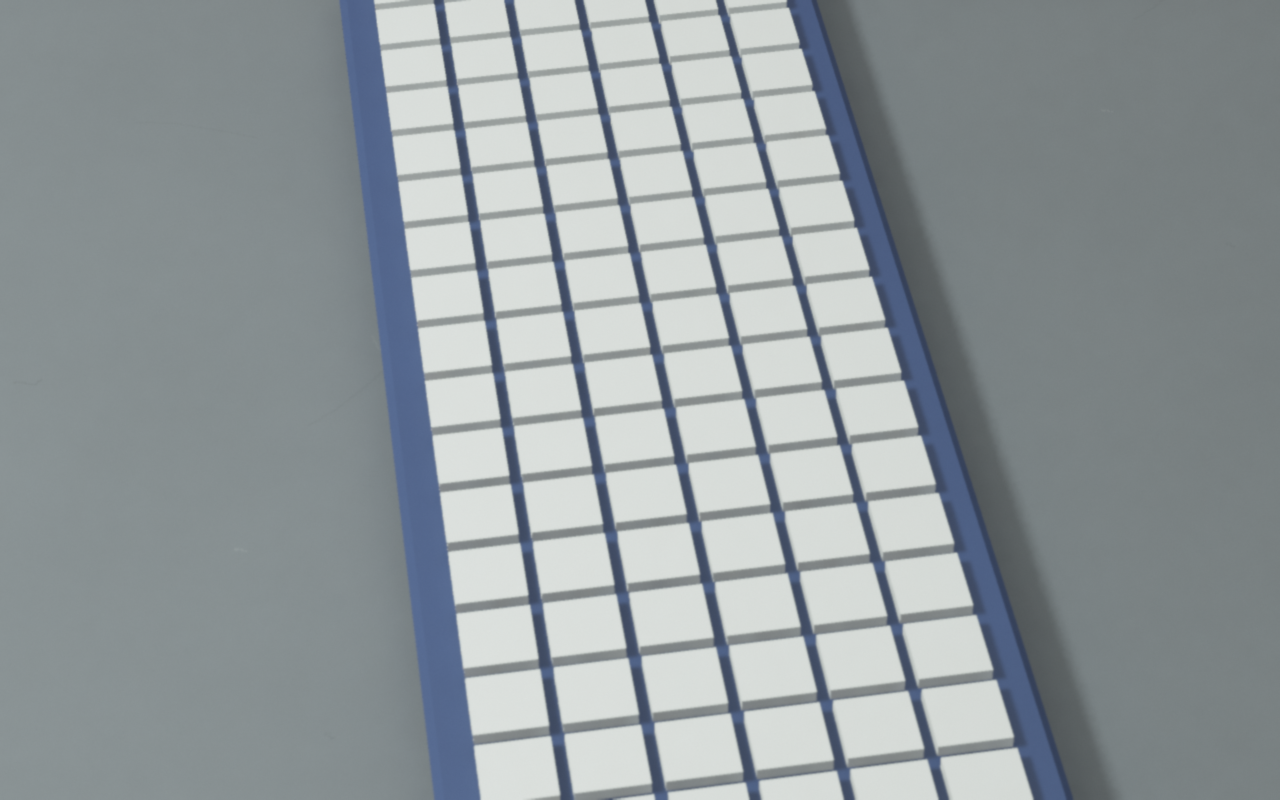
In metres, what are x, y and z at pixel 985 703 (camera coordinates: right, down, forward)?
(0.073, 0.064, 0.628)

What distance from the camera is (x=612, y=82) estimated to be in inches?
31.09

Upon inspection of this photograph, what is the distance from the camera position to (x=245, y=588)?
2.235 feet

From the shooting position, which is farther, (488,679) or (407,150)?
(407,150)

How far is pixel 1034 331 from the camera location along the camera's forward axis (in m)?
0.739

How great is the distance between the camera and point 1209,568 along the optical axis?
0.678 m

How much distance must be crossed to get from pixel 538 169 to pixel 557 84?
0.107 ft

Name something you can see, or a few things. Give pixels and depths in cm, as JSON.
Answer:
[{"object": "keyboard", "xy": [670, 419], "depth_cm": 69.8}]

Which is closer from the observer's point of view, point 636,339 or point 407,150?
point 636,339

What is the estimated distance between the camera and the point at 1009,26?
32.76 inches

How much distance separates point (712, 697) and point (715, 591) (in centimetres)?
3.4

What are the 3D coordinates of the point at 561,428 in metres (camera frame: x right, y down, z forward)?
(-0.018, 0.007, 0.693)

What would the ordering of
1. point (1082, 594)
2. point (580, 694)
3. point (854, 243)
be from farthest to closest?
1. point (854, 243)
2. point (1082, 594)
3. point (580, 694)

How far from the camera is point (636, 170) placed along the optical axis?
0.762 metres

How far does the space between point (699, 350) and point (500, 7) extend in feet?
0.495

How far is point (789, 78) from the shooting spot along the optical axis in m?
0.789

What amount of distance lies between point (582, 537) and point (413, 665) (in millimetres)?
47

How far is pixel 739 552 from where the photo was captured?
2.171 ft
